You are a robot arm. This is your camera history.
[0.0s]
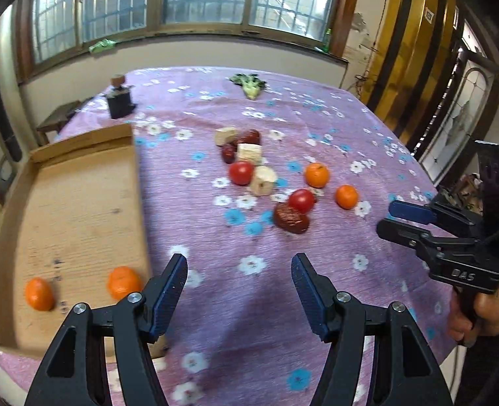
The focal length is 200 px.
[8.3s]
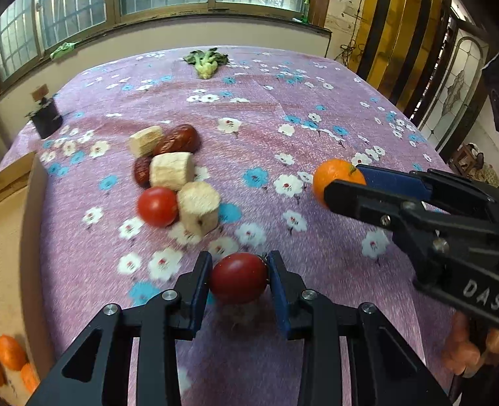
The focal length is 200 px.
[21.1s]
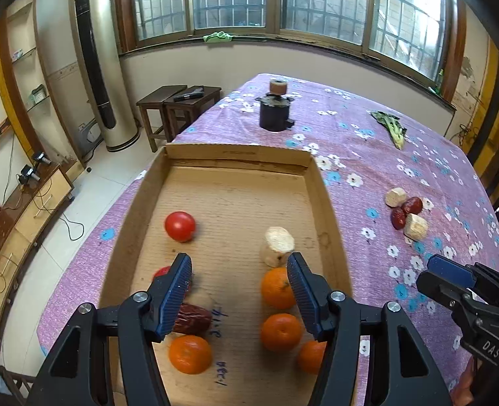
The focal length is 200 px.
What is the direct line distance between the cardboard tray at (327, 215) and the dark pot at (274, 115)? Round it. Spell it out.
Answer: Twenty-two centimetres
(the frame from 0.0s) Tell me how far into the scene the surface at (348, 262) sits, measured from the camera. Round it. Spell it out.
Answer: Twenty-one centimetres
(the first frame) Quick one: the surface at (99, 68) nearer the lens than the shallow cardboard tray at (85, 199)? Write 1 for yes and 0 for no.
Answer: 0
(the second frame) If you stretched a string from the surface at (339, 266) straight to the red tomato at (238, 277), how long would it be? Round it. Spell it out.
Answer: Nine centimetres
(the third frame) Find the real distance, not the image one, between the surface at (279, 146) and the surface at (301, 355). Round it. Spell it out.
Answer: Thirty centimetres
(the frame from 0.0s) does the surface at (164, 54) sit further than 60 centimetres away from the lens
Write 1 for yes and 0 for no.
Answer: 1
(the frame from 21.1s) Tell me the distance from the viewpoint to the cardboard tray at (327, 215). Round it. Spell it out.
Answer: Twenty-one centimetres
